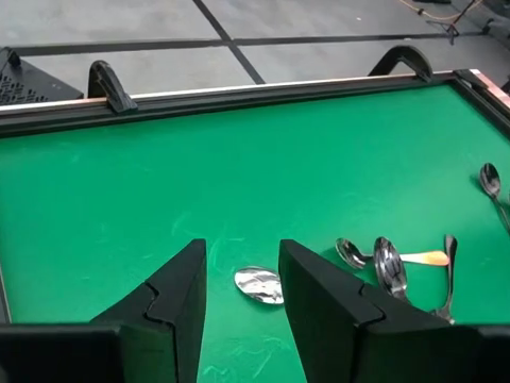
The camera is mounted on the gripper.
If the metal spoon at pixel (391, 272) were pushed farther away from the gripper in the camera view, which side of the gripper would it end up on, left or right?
Right

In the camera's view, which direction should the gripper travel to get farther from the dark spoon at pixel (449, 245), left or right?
Left

